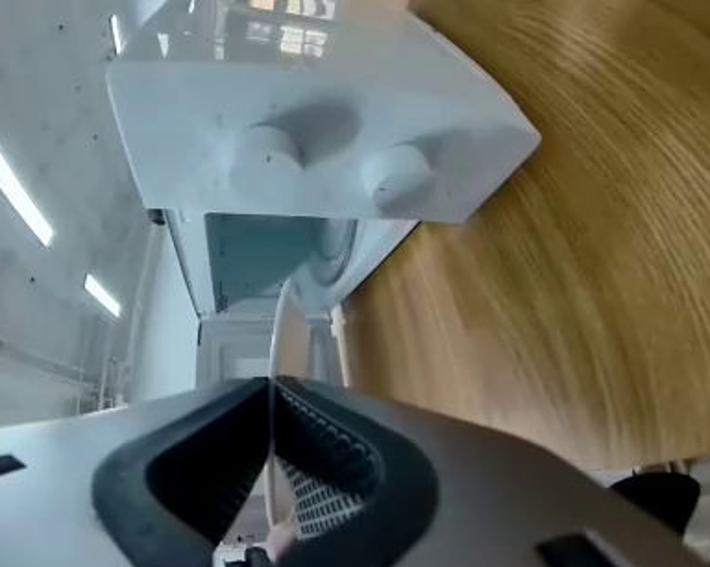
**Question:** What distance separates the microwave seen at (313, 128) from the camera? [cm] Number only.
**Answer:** 11.5

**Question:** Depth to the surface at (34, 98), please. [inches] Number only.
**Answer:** 56.1

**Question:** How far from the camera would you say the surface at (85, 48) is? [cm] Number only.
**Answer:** 200.6

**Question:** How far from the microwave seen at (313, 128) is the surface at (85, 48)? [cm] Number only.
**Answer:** 551.6

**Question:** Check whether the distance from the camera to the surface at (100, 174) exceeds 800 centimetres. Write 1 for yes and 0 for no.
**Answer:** 0

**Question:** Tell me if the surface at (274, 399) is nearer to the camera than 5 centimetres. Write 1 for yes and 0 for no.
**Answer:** 0

